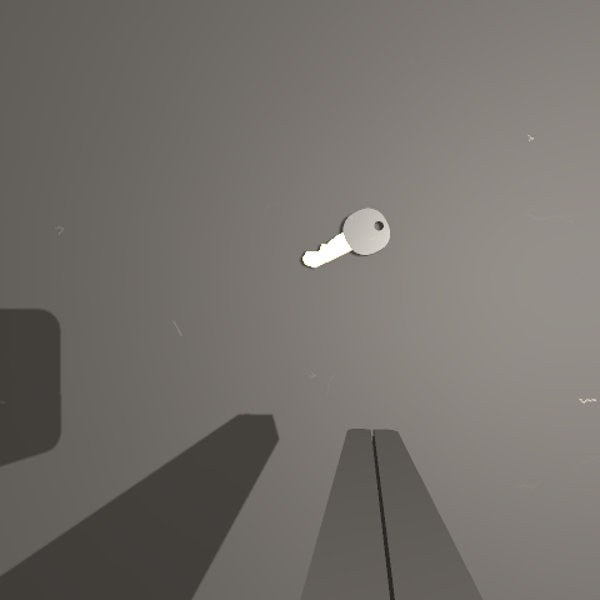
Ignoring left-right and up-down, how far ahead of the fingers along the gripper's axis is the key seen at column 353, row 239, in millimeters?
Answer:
The key seen at column 353, row 239: 84 mm.
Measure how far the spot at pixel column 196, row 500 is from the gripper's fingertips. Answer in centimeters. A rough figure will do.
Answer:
10 cm.
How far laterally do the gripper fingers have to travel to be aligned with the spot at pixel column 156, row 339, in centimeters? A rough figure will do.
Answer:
8 cm to the left.
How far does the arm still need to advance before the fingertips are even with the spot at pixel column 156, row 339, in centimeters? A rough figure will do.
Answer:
The spot at pixel column 156, row 339 is 6 cm ahead.
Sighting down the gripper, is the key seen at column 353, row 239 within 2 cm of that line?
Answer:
No.
